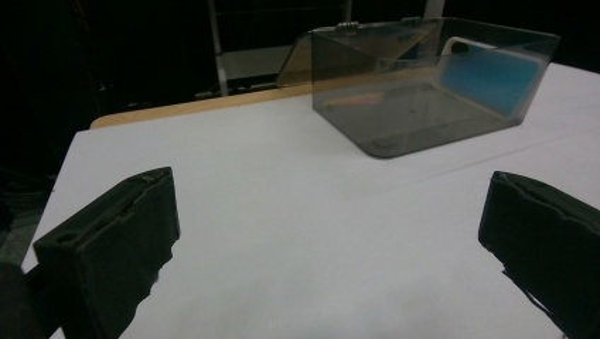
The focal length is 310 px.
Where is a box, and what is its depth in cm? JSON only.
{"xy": [423, 85], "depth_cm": 27.7}
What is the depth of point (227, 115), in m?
0.41
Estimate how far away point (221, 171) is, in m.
0.30
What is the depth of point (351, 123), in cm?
33.2
